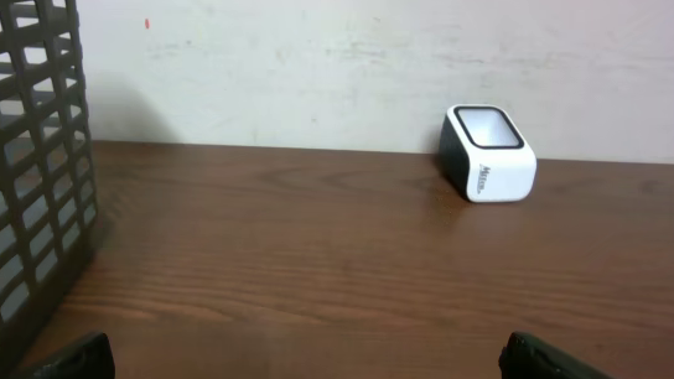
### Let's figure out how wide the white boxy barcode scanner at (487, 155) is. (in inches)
About 4.4 inches

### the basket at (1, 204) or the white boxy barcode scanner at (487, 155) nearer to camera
The basket

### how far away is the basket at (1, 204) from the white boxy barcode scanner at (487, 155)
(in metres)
About 0.452 metres

